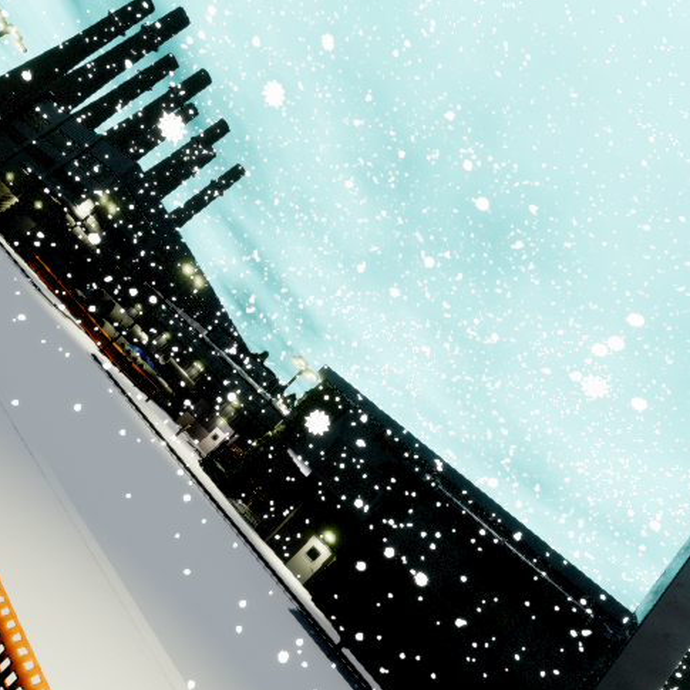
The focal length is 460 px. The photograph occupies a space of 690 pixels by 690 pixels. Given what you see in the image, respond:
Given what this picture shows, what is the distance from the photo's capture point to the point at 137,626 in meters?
6.03

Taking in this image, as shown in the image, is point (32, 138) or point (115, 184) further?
point (32, 138)

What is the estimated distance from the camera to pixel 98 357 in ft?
98.0

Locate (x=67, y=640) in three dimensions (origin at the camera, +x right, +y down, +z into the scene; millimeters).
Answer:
(-3106, 3306, 4583)

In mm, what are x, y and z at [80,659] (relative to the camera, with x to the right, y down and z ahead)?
(-2920, 3461, 4506)

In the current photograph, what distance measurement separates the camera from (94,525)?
27.4 ft

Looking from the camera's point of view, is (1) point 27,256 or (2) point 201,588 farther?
(1) point 27,256

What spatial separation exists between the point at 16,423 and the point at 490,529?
72.4 feet

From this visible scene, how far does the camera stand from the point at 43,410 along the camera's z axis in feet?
37.7

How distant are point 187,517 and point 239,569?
9.18 feet

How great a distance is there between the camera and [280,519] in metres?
26.1

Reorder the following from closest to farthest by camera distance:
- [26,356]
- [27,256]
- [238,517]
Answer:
[26,356] < [238,517] < [27,256]

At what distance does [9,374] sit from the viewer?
1149cm

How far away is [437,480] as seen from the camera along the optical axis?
25.4 m

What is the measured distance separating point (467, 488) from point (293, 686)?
16680 millimetres

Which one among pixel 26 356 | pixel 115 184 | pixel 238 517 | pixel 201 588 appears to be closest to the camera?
pixel 201 588

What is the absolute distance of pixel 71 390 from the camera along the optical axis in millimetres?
16292

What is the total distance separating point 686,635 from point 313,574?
2584 centimetres

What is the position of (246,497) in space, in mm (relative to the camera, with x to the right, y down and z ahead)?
(-7434, 11451, 32602)

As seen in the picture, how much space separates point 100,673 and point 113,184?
168ft

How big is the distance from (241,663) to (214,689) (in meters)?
2.09

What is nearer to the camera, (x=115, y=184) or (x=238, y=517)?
(x=238, y=517)

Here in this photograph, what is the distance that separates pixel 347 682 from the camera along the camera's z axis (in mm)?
16037
